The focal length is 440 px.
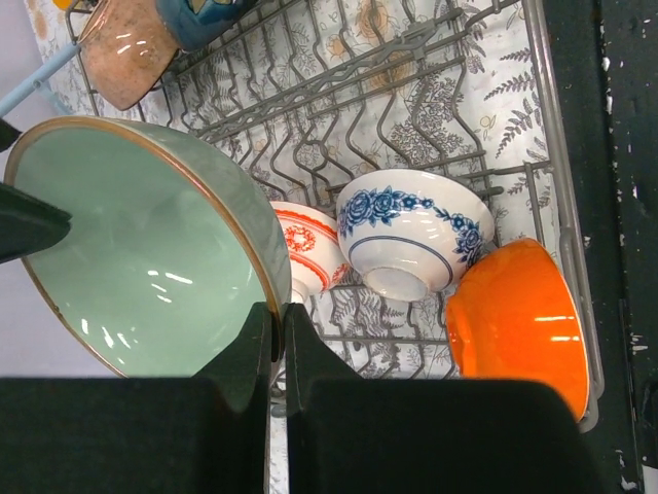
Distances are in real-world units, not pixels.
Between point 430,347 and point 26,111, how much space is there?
705mm

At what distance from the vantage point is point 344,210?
0.328m

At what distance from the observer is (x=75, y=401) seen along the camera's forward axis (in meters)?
0.032

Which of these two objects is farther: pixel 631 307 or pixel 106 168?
pixel 631 307

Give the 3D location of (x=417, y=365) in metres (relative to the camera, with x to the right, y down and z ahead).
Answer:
(0.085, 0.115, 0.436)

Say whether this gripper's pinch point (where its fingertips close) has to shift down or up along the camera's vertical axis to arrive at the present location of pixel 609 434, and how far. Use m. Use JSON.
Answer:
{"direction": "down", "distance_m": 0.126}

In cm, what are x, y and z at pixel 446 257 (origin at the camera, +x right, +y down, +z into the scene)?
(7.8, 0.7, 30.2)

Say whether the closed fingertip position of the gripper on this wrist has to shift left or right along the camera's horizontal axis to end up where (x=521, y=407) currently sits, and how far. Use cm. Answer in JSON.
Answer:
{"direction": "right", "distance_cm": 3.0}

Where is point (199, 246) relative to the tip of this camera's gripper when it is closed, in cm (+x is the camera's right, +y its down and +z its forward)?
(-4.0, -2.1, 3.7)

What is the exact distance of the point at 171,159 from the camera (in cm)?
11.9

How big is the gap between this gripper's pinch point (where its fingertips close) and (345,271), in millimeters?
263

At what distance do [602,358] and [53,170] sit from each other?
0.375 m

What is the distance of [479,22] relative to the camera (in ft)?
1.061

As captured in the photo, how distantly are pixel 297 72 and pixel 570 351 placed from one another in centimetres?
31.7

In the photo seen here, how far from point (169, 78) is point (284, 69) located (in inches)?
7.04

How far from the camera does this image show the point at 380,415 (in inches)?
1.30

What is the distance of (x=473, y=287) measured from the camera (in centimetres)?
28.8

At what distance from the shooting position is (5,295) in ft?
2.067

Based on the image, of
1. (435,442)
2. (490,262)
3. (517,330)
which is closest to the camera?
(435,442)

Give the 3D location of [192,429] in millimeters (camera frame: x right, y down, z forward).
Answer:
(-10, 14, 32)

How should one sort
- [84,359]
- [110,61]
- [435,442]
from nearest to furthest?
[435,442] < [110,61] < [84,359]

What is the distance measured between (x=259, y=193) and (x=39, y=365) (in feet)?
2.323

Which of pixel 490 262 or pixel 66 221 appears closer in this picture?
pixel 66 221

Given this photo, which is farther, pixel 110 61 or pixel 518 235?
pixel 110 61

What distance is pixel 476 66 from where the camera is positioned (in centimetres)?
33.2

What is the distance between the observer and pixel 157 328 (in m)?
0.191

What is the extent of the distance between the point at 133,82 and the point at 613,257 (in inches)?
16.71
